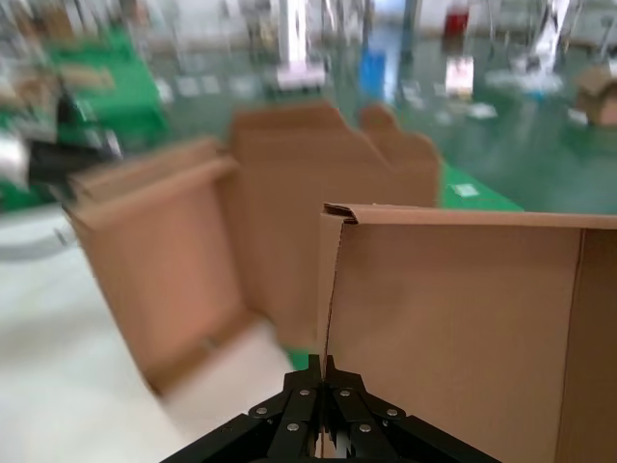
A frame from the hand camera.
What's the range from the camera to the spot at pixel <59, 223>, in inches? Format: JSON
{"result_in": 29.7}

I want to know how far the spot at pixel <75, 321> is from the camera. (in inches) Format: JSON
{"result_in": 21.4}

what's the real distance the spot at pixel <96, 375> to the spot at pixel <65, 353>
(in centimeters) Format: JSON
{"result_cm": 6.5}

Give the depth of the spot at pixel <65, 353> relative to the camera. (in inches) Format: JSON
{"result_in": 19.6}

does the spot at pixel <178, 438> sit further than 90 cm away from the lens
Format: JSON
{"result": false}

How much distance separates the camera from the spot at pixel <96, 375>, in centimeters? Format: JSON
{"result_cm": 47.2}

